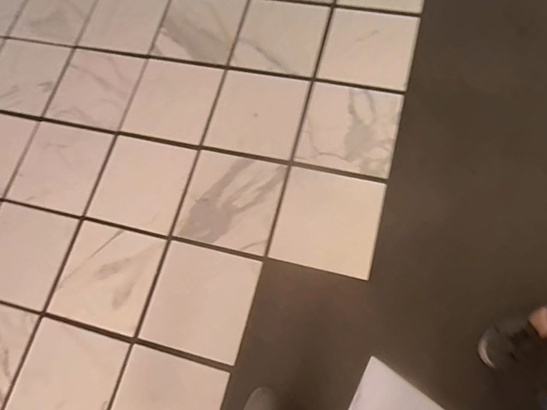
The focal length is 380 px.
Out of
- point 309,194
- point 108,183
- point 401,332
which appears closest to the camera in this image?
point 401,332

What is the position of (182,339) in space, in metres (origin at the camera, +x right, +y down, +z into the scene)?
(-0.271, 0.408, 1.179)

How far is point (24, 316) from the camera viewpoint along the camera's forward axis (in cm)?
129.6

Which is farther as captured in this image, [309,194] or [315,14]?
[315,14]

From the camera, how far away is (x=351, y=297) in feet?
3.637

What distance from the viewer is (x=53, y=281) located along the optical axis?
4.376 ft

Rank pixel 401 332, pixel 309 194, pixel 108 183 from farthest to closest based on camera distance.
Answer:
1. pixel 108 183
2. pixel 309 194
3. pixel 401 332

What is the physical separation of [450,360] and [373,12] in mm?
1253

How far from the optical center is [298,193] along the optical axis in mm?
1218

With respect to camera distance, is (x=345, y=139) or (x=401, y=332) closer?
(x=401, y=332)

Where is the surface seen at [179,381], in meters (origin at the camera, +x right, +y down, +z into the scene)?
(-0.275, 0.520, 1.148)

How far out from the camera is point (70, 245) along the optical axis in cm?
133.8

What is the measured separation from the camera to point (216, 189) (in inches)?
49.61

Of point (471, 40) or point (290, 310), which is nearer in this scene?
point (290, 310)

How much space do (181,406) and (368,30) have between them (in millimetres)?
1418

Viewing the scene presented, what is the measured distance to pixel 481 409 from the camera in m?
0.979

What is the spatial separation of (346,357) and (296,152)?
64.3 centimetres

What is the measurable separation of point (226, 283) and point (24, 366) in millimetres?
699

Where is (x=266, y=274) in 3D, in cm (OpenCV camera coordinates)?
(-1.8, 21.0, 116.4)

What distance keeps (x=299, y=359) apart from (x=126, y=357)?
1.743 feet

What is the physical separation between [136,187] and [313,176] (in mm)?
642

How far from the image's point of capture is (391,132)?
1230 mm

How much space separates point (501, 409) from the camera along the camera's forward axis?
974mm
